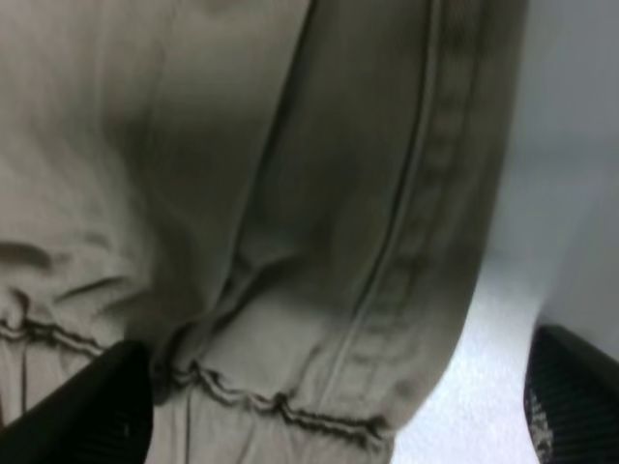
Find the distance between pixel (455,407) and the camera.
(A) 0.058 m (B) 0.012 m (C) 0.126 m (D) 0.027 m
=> C
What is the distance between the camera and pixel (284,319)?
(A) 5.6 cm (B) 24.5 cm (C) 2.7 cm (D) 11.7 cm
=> D
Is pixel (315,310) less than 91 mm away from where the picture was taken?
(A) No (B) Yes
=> A
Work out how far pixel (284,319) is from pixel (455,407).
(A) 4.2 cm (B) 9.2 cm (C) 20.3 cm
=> A
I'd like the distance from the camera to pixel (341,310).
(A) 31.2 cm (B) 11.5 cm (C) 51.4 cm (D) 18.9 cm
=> B
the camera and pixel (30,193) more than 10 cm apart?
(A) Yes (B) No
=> A
